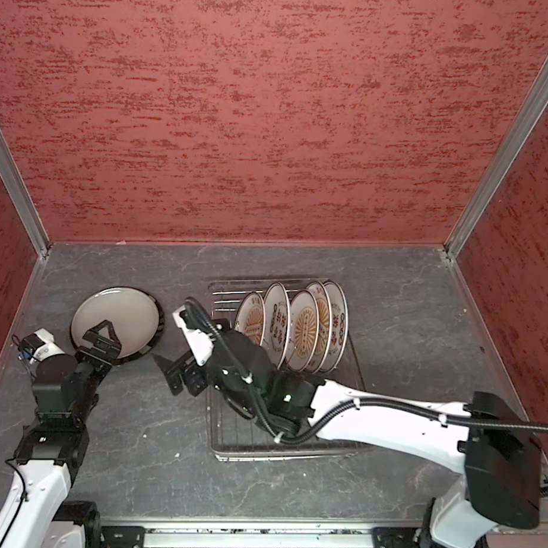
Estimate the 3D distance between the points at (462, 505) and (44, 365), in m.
0.593
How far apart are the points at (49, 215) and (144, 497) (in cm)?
79.3
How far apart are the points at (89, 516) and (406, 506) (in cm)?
57.1
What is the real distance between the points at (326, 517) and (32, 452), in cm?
53.4
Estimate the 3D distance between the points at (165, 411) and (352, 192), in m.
0.735
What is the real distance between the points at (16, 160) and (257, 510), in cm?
97.5
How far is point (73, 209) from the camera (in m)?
1.189
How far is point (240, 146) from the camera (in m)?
1.031
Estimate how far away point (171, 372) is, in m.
0.655
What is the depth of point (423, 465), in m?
0.858
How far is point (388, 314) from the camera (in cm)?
111.5
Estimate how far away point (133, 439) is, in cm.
88.8
